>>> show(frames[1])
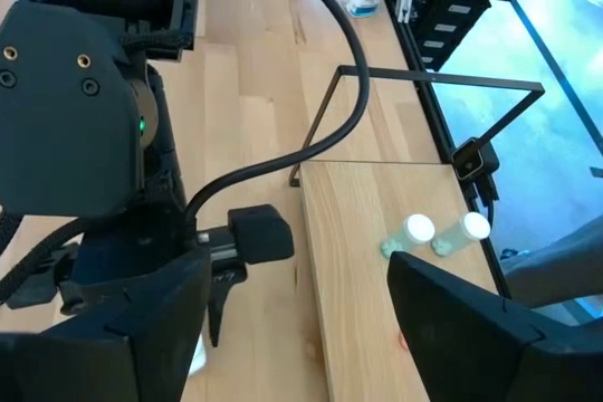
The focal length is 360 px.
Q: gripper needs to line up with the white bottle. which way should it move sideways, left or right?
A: right
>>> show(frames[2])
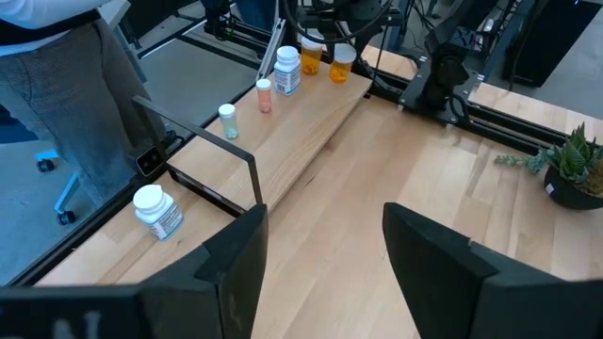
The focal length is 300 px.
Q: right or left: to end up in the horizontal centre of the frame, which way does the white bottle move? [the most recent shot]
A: right
